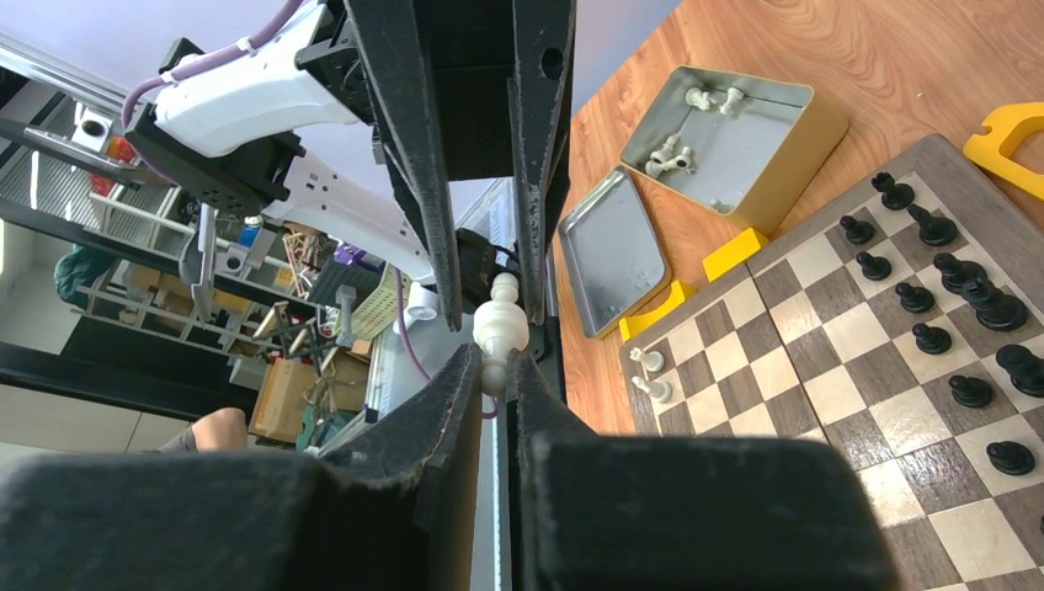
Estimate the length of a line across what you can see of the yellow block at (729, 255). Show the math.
Actual size: about 5.3 cm
Endpoints: (705, 272), (761, 234)
Size in pixels = sqrt((761 - 705)^2 + (272 - 234)^2) = 68 px
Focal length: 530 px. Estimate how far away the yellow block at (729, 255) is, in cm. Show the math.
Depth = focal length * actual size / size in pixels = 530 * 5.3 / 68 = 41.3 cm
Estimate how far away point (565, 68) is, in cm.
16.6
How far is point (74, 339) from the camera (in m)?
3.875
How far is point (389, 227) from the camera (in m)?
0.556
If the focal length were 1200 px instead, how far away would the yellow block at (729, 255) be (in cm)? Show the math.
Depth = focal length * actual size / size in pixels = 1200 * 5.3 / 68 = 93.5 cm
